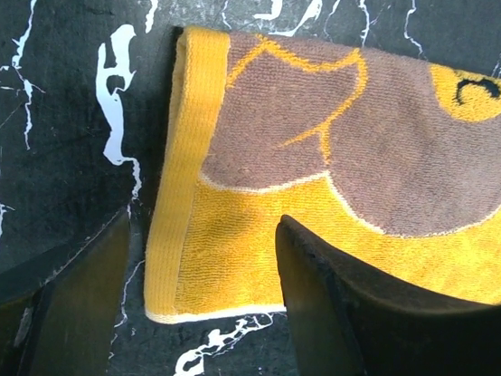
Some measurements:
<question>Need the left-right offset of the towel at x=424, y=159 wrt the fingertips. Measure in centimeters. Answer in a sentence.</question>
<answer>Centering the tool tip on the towel at x=424, y=159 calls for a sideways translation of 10.3 centimeters right.</answer>
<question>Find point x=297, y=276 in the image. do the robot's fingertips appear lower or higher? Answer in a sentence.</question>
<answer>In the image, the robot's fingertips appear higher than point x=297, y=276.</answer>
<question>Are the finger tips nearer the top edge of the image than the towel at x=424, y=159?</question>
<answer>No.</answer>
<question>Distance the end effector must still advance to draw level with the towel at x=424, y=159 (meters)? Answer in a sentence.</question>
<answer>The fingertips would draw level with the towel at x=424, y=159 after a forward move of 0.040 meters.</answer>
